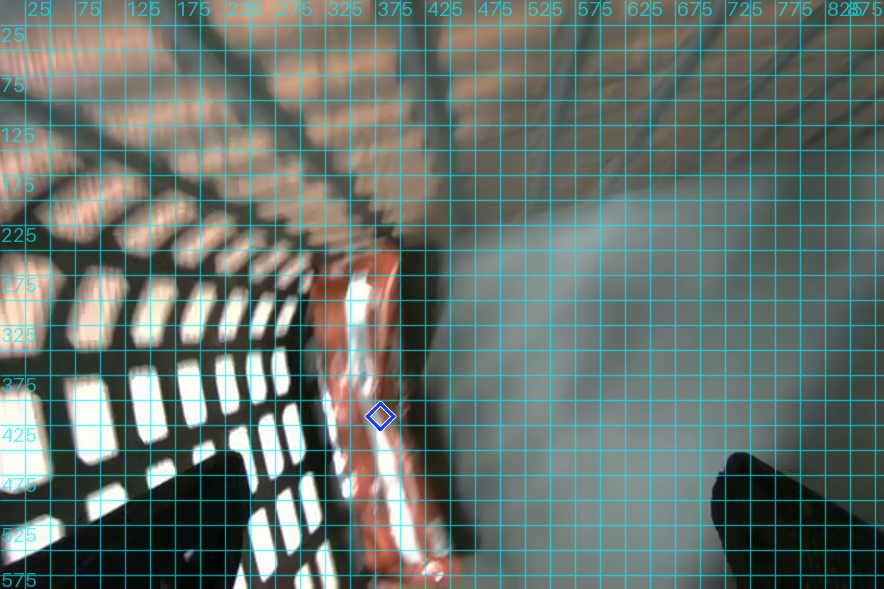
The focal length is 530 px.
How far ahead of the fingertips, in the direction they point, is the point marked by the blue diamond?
Along where the gripper points, the separation between its tips and the point marked by the blue diamond is 13.1 cm.

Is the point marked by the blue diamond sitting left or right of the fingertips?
To reach the point marked by the blue diamond, the hand has to go left.

